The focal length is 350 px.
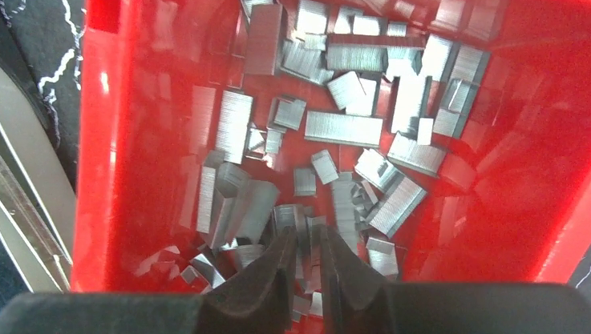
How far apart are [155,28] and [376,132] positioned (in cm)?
9.3

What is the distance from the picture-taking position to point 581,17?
0.073m

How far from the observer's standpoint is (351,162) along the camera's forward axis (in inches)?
5.85

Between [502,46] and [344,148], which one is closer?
[502,46]

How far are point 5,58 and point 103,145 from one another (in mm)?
107

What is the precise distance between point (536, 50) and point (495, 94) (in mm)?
24

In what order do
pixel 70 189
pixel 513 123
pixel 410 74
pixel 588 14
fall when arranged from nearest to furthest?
1. pixel 588 14
2. pixel 513 123
3. pixel 410 74
4. pixel 70 189

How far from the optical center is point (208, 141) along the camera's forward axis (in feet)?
0.475

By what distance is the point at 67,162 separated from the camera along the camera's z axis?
0.165m

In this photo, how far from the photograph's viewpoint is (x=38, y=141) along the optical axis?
14.9cm

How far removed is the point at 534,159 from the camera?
0.299 ft

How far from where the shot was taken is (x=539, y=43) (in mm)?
99

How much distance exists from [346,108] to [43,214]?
134 millimetres

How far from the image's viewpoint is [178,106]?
0.356 ft

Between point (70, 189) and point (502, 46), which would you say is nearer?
point (502, 46)

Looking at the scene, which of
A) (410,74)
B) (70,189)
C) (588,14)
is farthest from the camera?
(70,189)

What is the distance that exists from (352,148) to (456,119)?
0.044 metres

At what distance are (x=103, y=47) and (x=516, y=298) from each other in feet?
0.269

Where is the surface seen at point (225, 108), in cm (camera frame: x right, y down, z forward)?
(-2.8, -2.4, 14.3)

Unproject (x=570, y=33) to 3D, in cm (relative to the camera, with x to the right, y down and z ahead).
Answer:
(6.8, -3.3, 8.3)

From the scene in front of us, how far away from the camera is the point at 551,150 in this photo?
8.5 centimetres

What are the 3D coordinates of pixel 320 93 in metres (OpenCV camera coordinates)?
(0.010, -0.030, 0.142)

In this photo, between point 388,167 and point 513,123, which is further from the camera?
point 388,167
